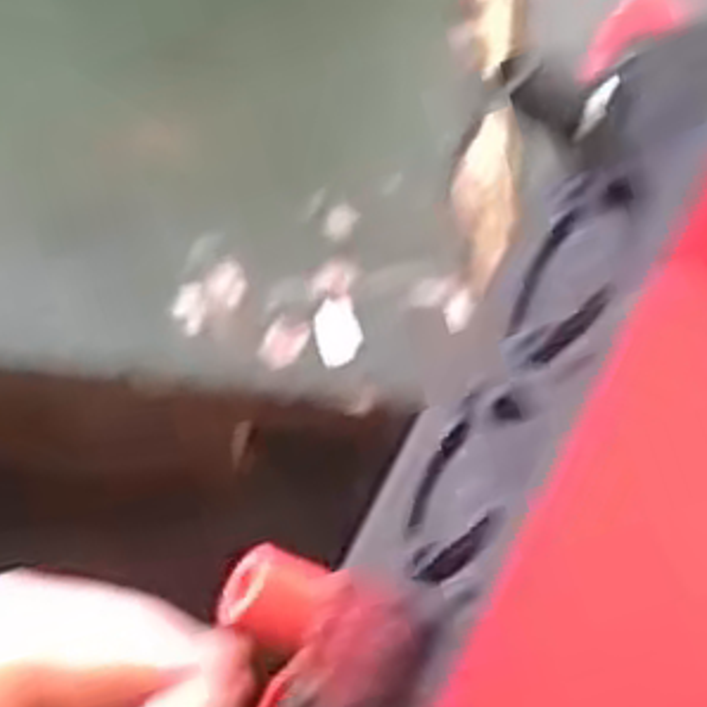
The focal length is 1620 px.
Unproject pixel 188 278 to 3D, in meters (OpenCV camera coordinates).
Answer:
(-0.046, -0.021, 0.453)

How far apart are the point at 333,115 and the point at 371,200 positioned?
3.2 cm

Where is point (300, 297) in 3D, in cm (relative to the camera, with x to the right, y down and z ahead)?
(-1.5, -1.6, 45.7)

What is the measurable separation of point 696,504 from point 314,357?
0.623 ft

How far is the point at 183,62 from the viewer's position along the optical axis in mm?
492

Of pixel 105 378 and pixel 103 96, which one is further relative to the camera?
pixel 103 96

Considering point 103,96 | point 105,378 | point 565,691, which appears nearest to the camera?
point 565,691

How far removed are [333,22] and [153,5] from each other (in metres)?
0.056

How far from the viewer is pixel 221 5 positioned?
50.0 cm

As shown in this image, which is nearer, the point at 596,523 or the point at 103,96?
the point at 596,523

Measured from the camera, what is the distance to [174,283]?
454mm

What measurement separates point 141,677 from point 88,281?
178mm

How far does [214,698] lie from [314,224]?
20.2cm

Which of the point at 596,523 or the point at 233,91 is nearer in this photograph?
the point at 596,523

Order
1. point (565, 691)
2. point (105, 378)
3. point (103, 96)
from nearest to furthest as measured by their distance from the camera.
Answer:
point (565, 691) → point (105, 378) → point (103, 96)

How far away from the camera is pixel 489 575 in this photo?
0.852 ft

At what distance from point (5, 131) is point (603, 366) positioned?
263 mm

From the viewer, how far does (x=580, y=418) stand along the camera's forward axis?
10.26 inches

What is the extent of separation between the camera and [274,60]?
495 mm

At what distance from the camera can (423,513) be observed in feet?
0.954

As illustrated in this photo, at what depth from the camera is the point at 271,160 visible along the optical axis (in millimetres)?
479

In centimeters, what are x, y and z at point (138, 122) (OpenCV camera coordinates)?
(-6.4, -6.9, 48.1)

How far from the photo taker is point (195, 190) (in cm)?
47.2
